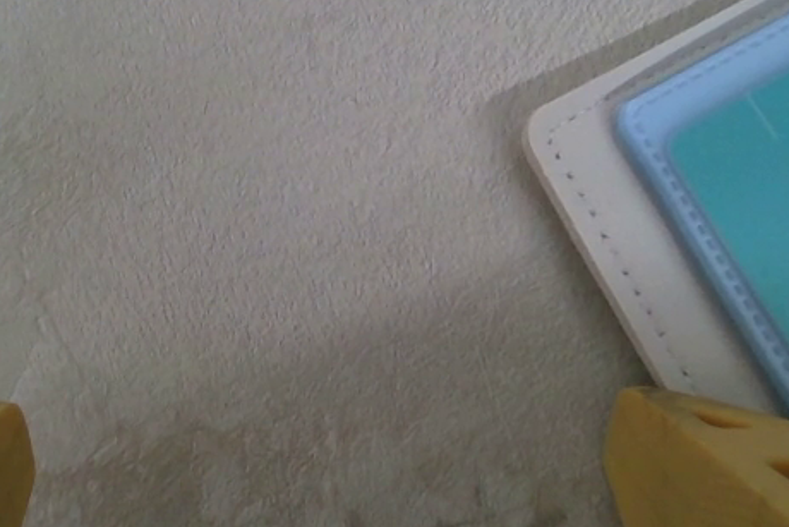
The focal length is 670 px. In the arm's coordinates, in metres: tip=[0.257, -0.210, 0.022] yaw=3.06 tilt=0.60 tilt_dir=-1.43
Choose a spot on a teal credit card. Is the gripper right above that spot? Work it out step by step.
Teal credit card: pixel (769, 165)
Going straight down, the gripper lands at: (320, 411)
Offset right in the picture ≈ 0.059 m
Offset up in the picture ≈ 0.035 m
Picture right, in the arm's axes = (cos(yaw), sin(yaw)) = (cos(3.06), sin(3.06)) = (-0.997, 0.082)
Picture up, in the arm's axes = (-sin(yaw), cos(yaw)) = (-0.082, -0.997)
Move = offset right × picture right + offset up × picture up = 0.059 × (-0.997, 0.082) + 0.035 × (-0.082, -0.997) = (-0.062, -0.030) m
Goal = tip + move = (0.257, -0.210) + (-0.062, -0.030) = (0.195, -0.240) m
Length of the move = √((-0.062)² + (-0.030)²) = 0.069 m
Lined up (within 0.02 m)? 0.069 ≥ 0.02, so no
